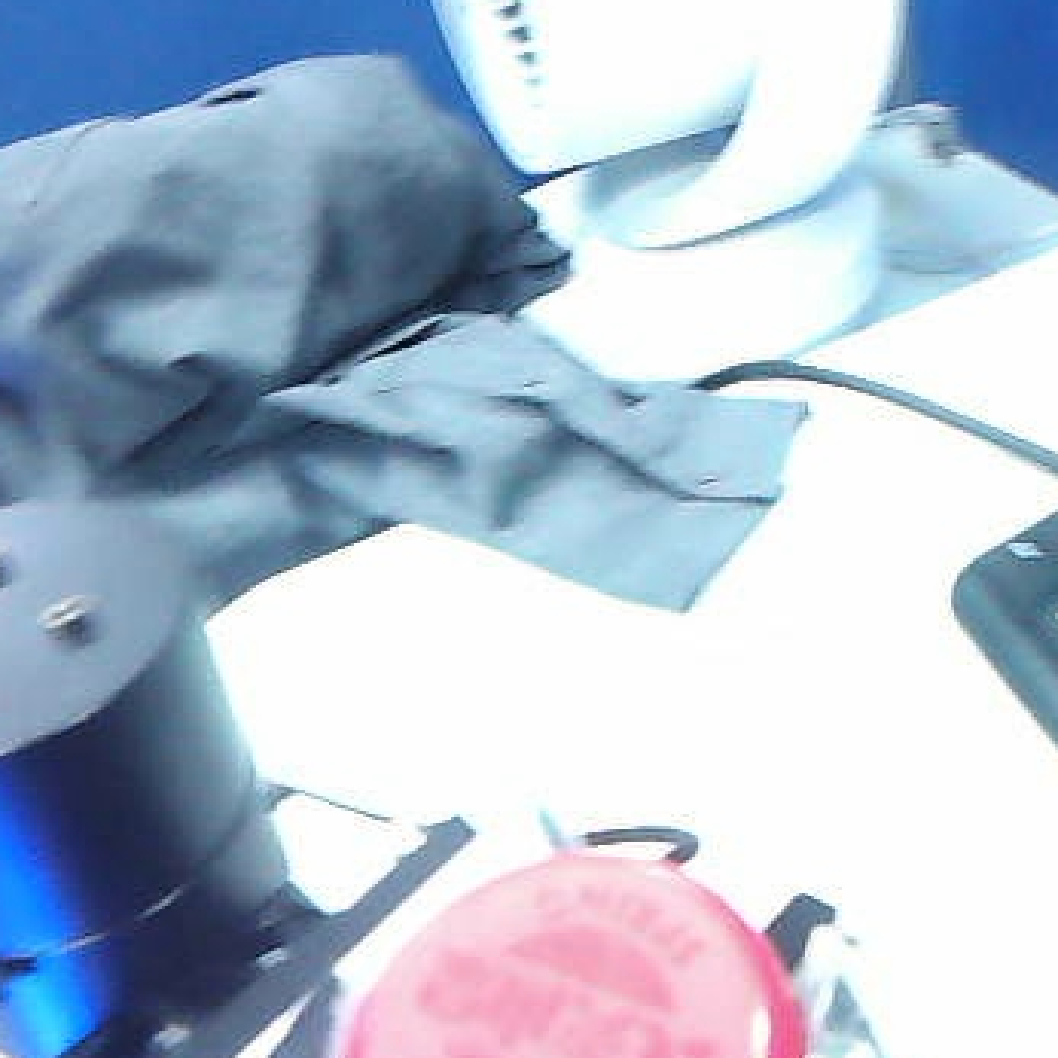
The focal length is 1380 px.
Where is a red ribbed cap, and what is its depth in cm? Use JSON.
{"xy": [583, 1035], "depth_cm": 8.2}
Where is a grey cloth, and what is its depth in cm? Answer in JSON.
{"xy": [218, 315], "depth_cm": 49.2}
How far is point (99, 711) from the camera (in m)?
0.197
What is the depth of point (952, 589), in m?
0.424
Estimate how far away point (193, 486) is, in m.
0.505
